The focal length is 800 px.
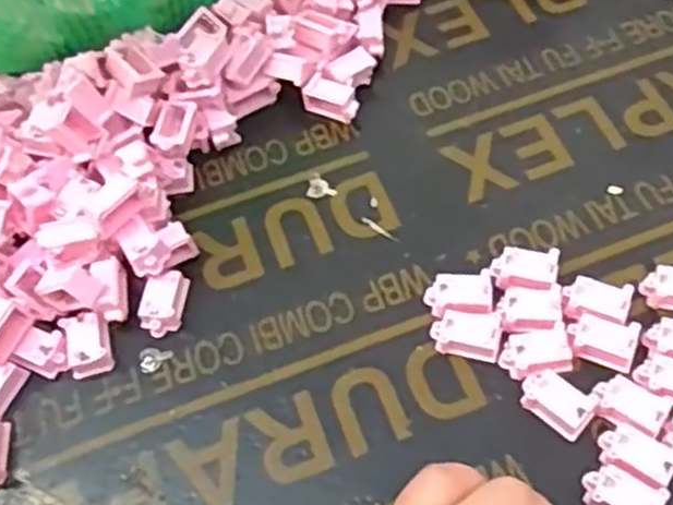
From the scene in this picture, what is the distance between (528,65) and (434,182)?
9.5cm

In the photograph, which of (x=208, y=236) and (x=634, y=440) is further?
(x=208, y=236)

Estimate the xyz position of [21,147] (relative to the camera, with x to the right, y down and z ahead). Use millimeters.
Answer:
(-152, -51, 391)

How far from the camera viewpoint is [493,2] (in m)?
0.47

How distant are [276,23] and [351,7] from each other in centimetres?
5.1

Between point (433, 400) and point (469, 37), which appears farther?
point (469, 37)

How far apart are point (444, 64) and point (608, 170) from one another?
0.352 feet

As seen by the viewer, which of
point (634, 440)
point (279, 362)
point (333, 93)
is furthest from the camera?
point (333, 93)

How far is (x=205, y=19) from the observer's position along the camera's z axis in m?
0.42

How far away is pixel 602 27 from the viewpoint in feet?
1.47

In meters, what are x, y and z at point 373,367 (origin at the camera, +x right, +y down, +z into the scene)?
(0.017, 0.051, 0.357)

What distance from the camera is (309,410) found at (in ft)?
1.15

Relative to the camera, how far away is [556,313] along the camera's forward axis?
1.154 ft

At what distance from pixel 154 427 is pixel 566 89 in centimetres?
27.2

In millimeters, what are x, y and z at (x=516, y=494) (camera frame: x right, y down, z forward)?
(62, 84, 277)

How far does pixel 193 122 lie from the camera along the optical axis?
408 millimetres

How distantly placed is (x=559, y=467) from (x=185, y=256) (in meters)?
0.19

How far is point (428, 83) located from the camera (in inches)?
17.15

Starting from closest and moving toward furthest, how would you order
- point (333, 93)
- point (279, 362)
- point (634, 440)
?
point (634, 440)
point (279, 362)
point (333, 93)

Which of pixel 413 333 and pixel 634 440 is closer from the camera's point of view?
pixel 634 440

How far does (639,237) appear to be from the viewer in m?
0.38

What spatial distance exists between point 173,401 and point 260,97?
0.17 metres

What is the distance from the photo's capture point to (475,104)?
16.86 inches
